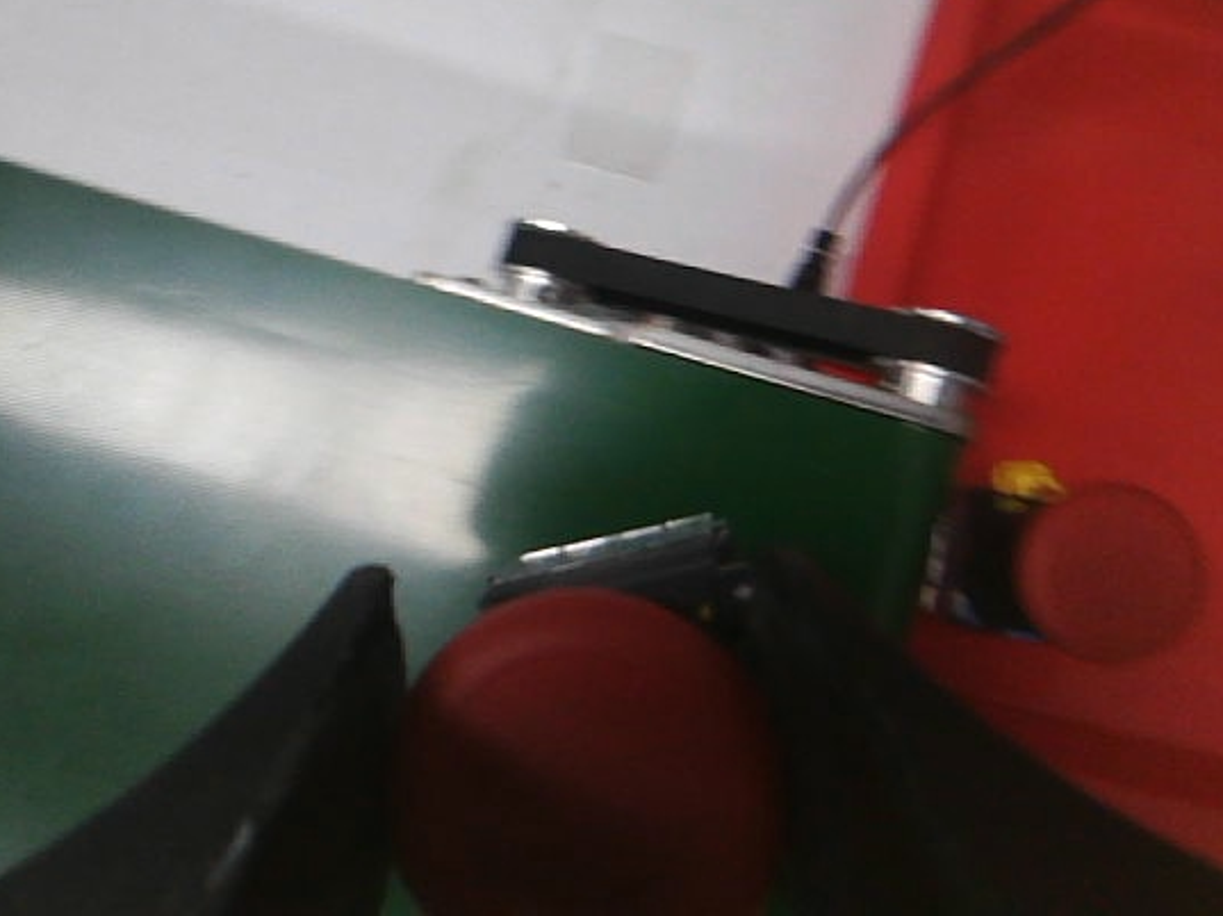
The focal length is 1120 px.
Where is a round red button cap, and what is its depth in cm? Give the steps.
Location: (1107, 568)
Edge pixels: (1016, 573), (1203, 573)
Size in the image = 1203 − 1016 = 187 px
True size ≈ 3.8 cm
Depth = focal length × true size / size in the image = 1120 × 3.8 / 187 = 22.8 cm
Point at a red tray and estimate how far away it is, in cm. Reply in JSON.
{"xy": [1103, 203], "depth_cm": 32.0}
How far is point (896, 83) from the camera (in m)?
0.328
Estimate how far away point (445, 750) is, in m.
0.097
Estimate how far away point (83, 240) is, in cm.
24.7
